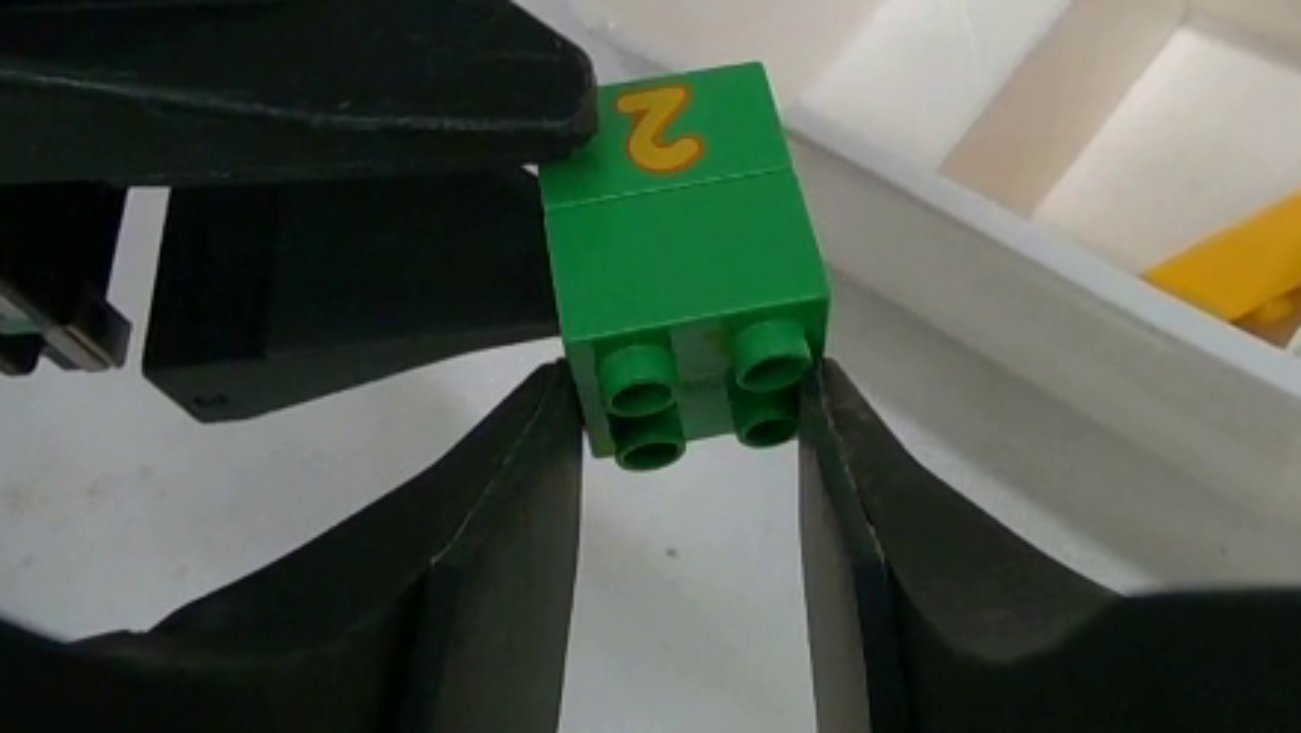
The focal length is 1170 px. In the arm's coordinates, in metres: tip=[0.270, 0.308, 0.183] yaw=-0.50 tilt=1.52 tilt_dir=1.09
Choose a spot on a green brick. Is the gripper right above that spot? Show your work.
Green brick: at (684, 246)
Where the gripper would land: (692, 389)
Gap right in the image: about 0.006 m
Gap up in the image: about 0.008 m
Image right, in the arm's axes = (cos(yaw), sin(yaw)) = (cos(-0.50), sin(-0.50)) = (0.878, -0.479)
Image up, in the arm's axes = (-sin(yaw), cos(yaw)) = (0.479, 0.878)
Move = gap right * image right + gap up * image up = 0.006 * (0.878, -0.479) + 0.008 * (0.479, 0.878) = (0.009, 0.004) m
Goal = tip + move = (0.270, 0.308) + (0.009, 0.004) = (0.279, 0.312) m
Length of the move = sqrt(0.009^2 + 0.004^2) = 0.010 m
Lined up (within 0.02 m)? 0.010 < 0.02, so yes
